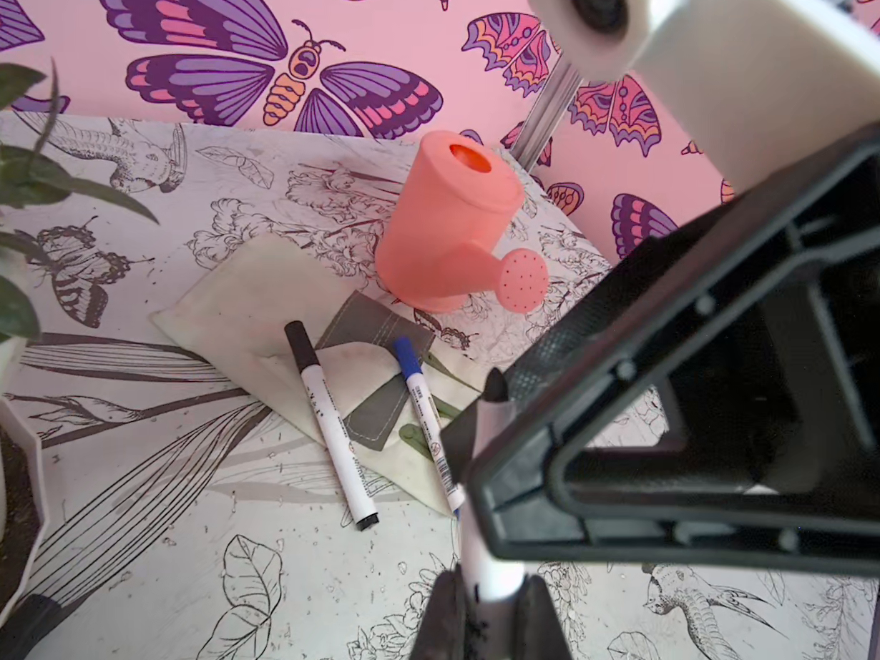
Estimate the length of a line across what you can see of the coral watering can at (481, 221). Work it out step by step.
Actual size ~ 13.4 cm
Edge pixels: (444, 312), (505, 164)
Size in the image = sqrt((505 - 444)**2 + (312 - 164)**2) = 160 px
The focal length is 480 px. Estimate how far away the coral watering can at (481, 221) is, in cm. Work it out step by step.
Depth = focal length * actual size / size in the image = 480 * 13.4 / 160 = 40.2 cm
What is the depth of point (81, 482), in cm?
24.0
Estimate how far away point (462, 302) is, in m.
0.463
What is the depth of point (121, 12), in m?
0.372
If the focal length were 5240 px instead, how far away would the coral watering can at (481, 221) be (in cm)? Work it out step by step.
Depth = focal length * actual size / size in the image = 5240 * 13.4 / 160 = 438.9 cm
